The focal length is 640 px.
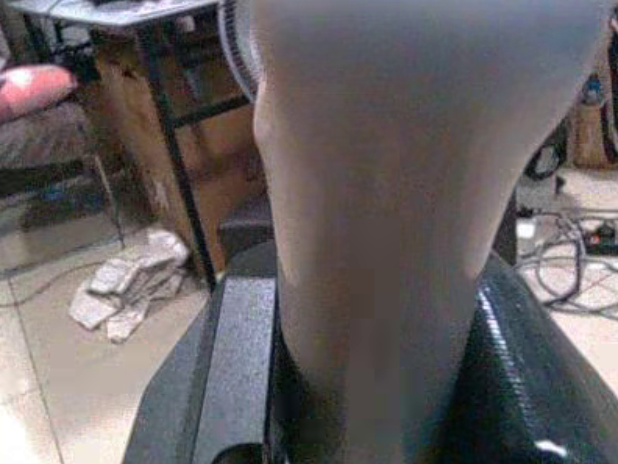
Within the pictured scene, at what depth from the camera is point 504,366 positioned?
64 mm

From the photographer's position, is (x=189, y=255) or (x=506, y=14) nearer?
(x=506, y=14)

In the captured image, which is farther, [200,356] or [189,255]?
[189,255]

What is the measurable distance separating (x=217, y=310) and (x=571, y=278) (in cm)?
130.2

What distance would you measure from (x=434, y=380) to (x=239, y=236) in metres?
1.05

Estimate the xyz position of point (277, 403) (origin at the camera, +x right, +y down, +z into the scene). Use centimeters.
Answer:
(-0.3, 1.7, 6.5)

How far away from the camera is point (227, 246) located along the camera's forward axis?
112.5cm

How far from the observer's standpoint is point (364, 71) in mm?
58

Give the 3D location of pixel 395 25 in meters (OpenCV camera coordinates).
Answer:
(0.008, -0.018, 0.056)

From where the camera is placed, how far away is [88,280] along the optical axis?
5.036 ft

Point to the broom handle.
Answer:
(426, 132)

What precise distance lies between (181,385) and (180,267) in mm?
1407

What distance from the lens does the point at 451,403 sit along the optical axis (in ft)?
0.23

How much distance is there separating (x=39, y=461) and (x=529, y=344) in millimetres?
1172

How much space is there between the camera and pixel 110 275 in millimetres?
1415

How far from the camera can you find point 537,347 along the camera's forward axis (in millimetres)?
66

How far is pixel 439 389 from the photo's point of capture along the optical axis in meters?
0.07
